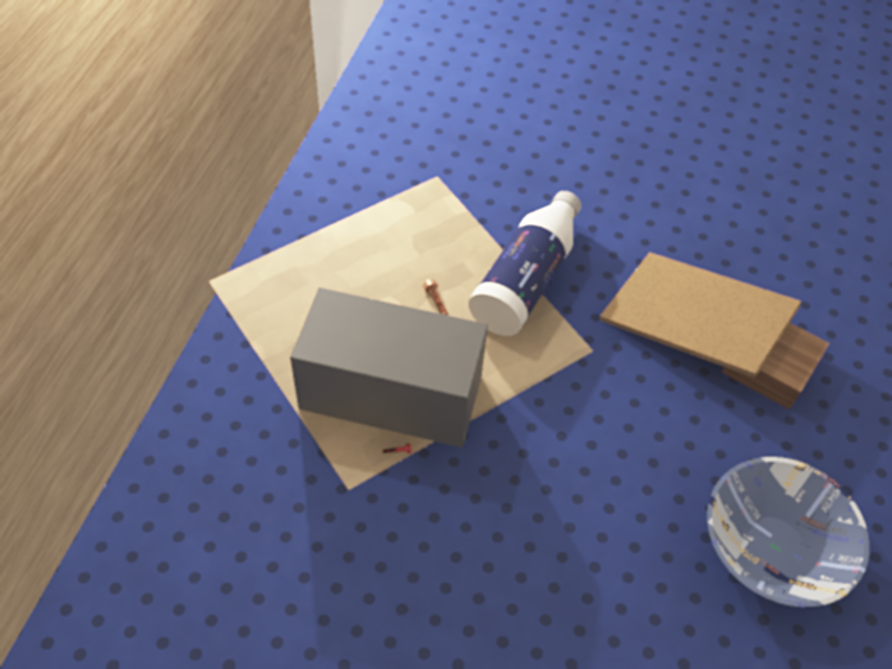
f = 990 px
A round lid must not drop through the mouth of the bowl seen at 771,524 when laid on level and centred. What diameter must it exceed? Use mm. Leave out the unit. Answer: 128
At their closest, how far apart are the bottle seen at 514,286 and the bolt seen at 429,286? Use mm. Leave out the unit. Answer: 23
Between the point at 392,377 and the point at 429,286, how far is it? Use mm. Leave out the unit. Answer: 182
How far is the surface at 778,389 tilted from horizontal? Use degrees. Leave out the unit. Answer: 89
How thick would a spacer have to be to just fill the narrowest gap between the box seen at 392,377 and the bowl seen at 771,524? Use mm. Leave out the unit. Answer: 221
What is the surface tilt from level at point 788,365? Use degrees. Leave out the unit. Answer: 0
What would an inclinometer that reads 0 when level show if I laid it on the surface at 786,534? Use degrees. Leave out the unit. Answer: 0
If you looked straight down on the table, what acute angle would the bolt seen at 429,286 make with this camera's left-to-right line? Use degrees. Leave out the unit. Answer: 67
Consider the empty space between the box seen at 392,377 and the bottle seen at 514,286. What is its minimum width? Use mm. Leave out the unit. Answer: 53
